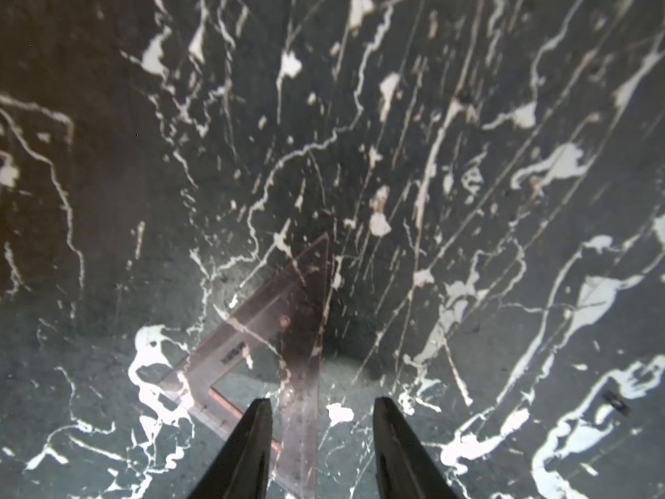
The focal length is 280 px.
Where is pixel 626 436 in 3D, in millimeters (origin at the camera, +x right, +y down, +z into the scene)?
(127, 75, 124)

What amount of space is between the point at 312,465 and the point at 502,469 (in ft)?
0.283

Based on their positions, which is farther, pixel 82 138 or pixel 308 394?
pixel 308 394

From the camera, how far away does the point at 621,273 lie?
0.101 metres

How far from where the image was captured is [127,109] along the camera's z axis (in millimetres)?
81

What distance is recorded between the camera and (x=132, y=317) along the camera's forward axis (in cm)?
10.0

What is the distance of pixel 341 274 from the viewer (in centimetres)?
9.7

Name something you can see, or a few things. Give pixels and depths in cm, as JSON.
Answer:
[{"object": "set square", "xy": [247, 341], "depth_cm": 10.3}, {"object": "counter", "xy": [497, 129], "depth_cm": 8.6}]

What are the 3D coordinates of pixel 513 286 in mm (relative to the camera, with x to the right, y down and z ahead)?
(64, 12, 102)

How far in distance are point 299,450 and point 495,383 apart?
0.087 m

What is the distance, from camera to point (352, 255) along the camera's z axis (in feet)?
0.315

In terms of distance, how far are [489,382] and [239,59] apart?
0.455 ft

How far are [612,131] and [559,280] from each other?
1.80 inches

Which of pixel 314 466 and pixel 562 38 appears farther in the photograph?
pixel 314 466

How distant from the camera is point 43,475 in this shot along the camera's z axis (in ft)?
0.395

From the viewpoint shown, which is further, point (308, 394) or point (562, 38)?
point (308, 394)

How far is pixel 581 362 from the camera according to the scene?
11.2cm

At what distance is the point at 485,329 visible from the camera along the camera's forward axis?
10.7 cm
